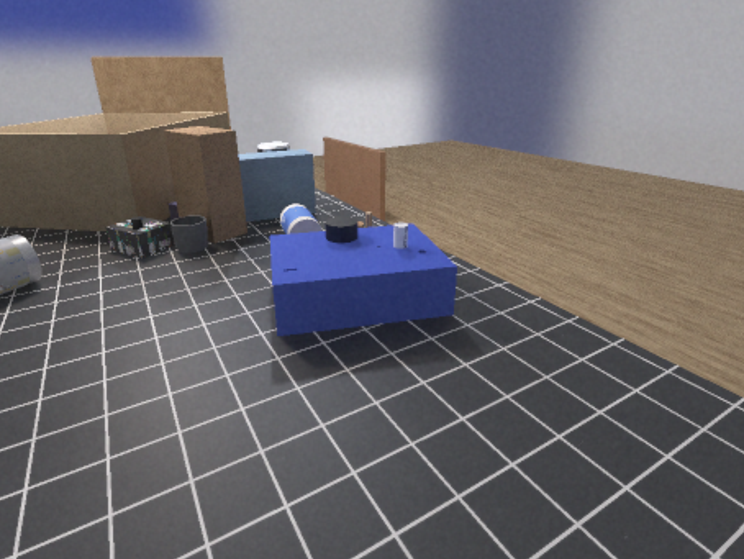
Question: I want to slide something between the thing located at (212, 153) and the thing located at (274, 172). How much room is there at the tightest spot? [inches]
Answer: 0.4

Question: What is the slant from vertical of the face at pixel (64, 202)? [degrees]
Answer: 0

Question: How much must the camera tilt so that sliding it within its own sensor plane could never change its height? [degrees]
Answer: 64

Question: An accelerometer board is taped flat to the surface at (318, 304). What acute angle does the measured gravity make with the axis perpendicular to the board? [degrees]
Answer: 90

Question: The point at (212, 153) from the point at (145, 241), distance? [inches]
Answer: 6.6

